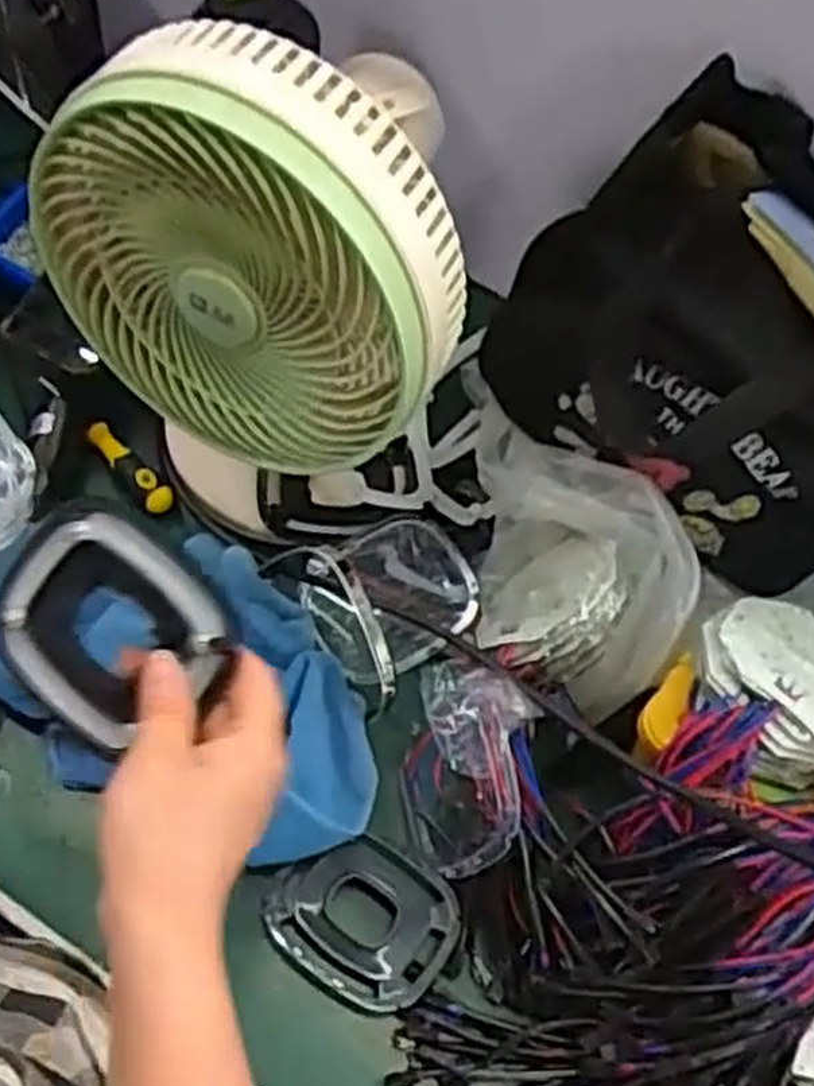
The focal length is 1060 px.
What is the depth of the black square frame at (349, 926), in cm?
65.5
